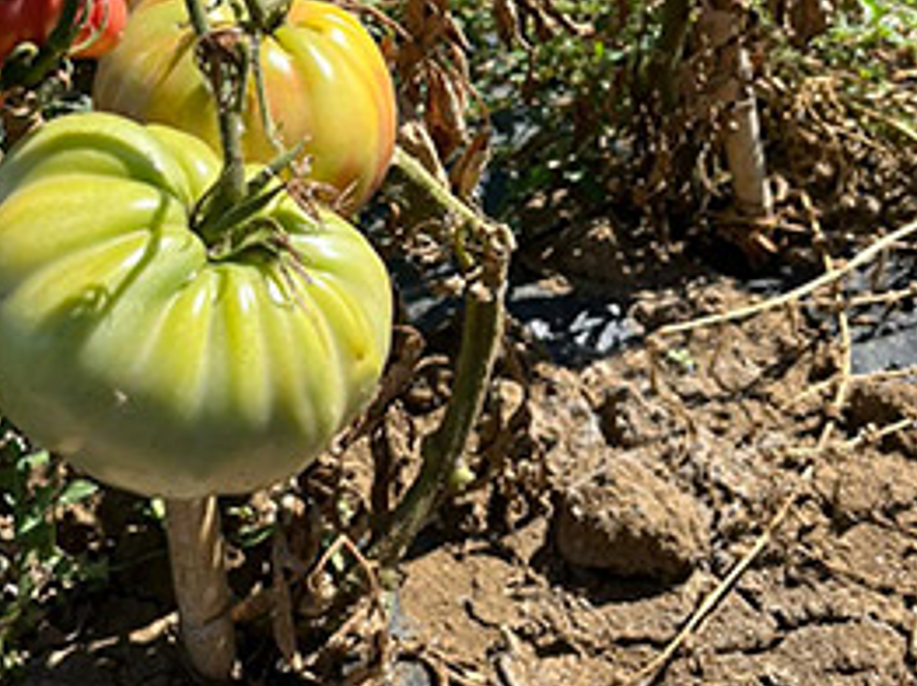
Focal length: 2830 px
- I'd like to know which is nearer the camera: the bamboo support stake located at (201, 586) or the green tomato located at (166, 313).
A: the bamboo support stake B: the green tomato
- B
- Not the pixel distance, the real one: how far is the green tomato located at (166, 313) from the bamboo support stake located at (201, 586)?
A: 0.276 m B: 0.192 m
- A
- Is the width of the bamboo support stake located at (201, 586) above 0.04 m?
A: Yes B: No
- B
